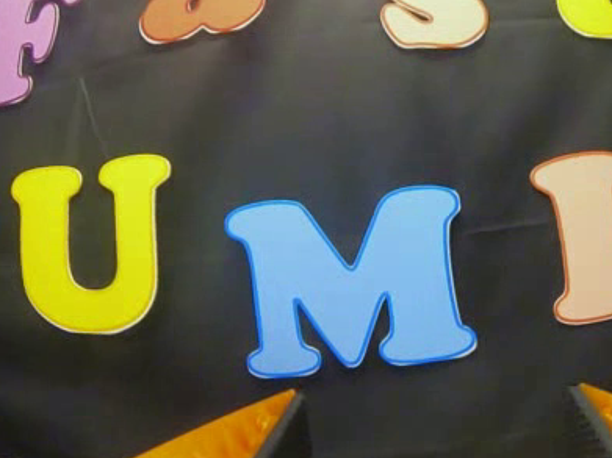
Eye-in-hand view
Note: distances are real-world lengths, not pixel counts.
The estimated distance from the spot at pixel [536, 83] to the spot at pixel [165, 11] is 674 mm.
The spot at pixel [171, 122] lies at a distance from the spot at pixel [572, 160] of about 656 mm.
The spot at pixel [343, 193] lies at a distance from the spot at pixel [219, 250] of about 216 mm.
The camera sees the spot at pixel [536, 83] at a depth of 716 mm.
